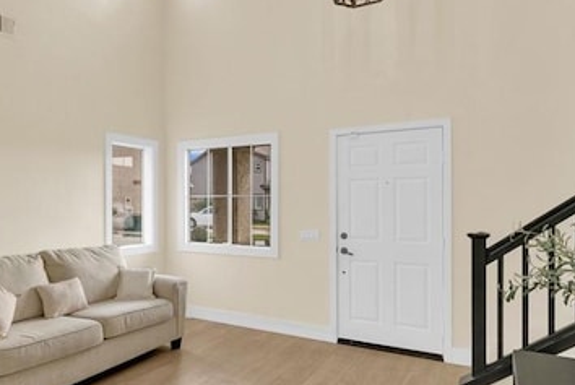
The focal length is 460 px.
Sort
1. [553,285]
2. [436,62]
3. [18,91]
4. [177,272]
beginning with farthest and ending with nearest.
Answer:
1. [177,272]
2. [436,62]
3. [18,91]
4. [553,285]

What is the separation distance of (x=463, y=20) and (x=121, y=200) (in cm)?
370

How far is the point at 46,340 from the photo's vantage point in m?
2.76

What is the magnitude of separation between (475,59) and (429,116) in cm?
56

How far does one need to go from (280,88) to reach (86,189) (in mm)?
2269

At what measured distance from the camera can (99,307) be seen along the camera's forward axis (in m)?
3.57

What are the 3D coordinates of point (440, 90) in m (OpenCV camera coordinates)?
(1.27, -0.88, 4.37)

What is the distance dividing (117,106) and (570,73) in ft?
13.1

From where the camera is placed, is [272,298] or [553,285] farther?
[272,298]

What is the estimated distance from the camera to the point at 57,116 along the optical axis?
13.4ft

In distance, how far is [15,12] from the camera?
3649 mm

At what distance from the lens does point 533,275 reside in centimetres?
221

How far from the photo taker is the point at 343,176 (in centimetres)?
470

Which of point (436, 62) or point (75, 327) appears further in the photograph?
point (436, 62)

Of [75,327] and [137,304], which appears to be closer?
[75,327]

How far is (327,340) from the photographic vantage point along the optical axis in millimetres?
4683

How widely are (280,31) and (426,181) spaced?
2121 millimetres

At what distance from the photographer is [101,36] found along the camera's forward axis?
4.60 meters

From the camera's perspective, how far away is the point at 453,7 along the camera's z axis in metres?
4.35

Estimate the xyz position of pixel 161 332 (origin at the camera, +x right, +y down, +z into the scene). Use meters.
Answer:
(-1.12, 1.23, 3.92)

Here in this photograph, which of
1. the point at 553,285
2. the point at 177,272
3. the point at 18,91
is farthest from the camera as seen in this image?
the point at 177,272

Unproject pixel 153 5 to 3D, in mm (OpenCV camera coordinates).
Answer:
(-1624, -2243, 5386)

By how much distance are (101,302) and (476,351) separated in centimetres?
282
